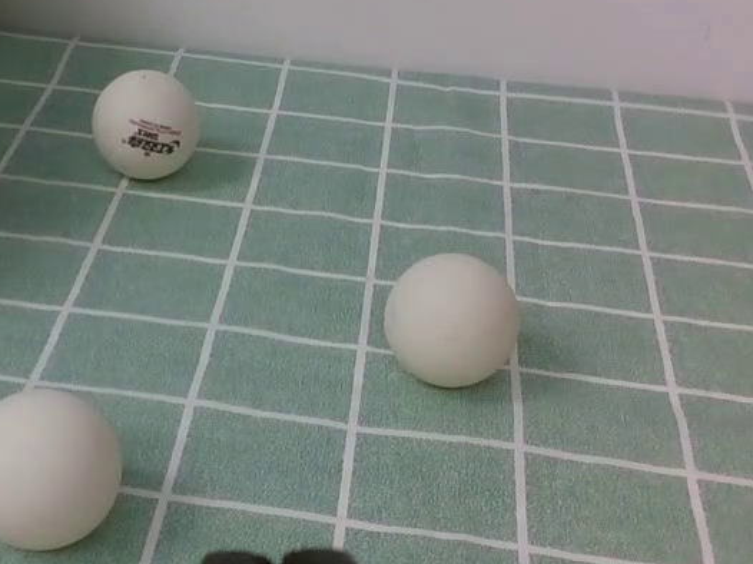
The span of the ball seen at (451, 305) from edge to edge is 0.039 m.
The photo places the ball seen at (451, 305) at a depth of 0.378 m.
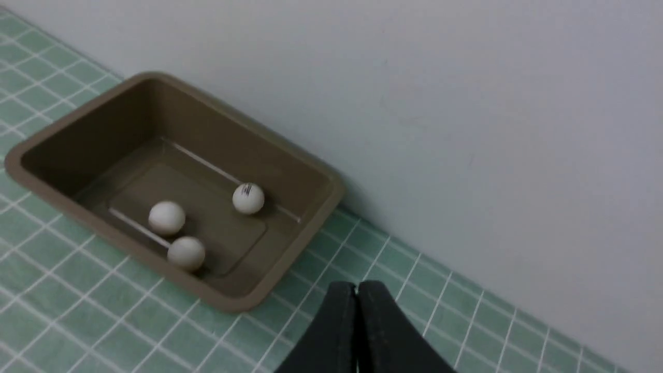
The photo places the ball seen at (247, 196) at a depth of 0.547 m.
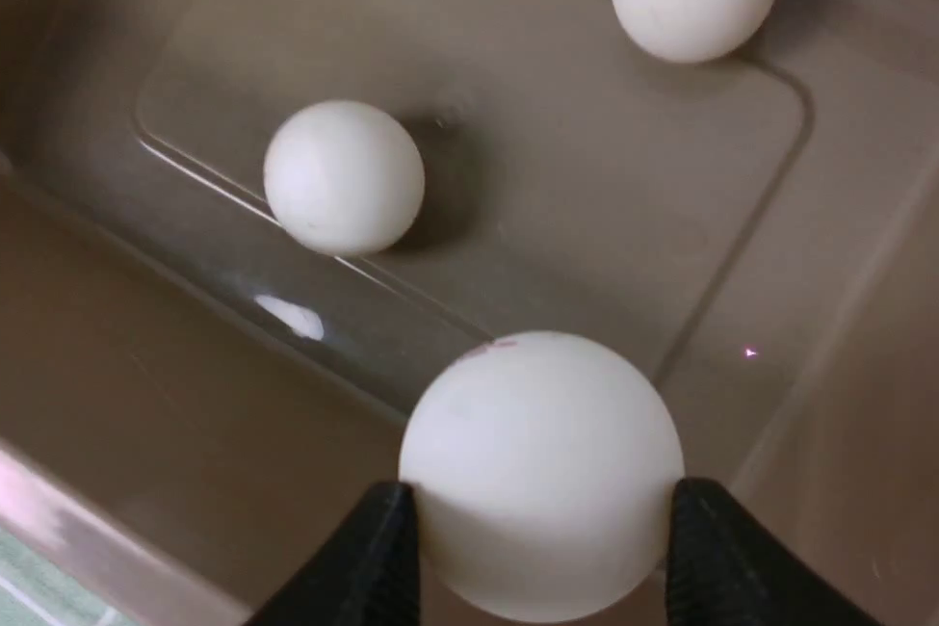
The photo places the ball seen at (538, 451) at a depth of 0.108 m.
